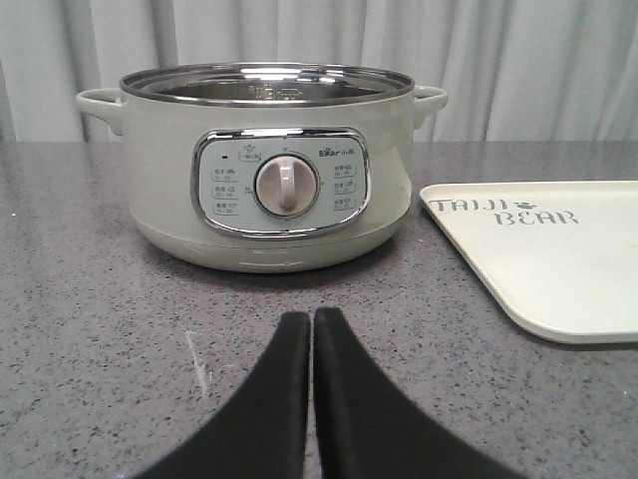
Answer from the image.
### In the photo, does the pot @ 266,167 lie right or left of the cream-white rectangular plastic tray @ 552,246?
Left.

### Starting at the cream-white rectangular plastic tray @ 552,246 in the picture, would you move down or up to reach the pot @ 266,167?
Up.

